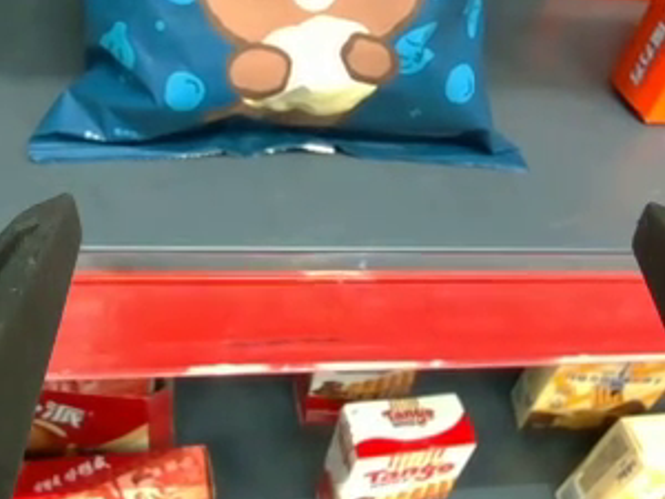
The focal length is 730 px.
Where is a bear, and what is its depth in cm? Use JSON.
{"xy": [282, 1], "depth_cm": 28.3}
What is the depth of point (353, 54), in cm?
29.9
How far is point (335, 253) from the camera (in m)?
0.287
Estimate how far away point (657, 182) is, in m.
0.355
